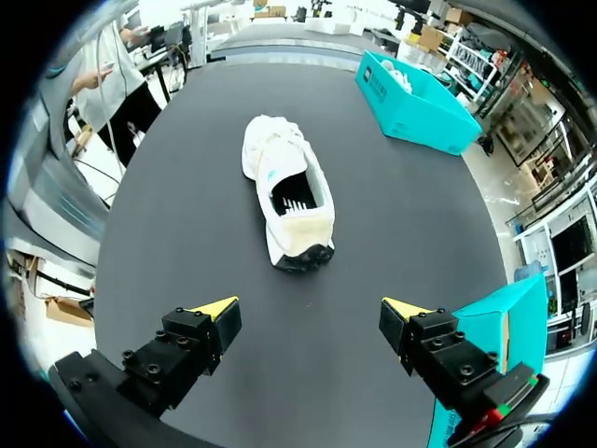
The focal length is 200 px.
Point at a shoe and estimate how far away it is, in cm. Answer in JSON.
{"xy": [281, 162], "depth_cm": 23.4}
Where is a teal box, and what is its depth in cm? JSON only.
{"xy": [427, 117], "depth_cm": 35.6}
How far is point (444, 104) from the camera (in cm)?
47.2
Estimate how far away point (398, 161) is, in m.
0.400
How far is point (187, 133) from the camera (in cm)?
36.3
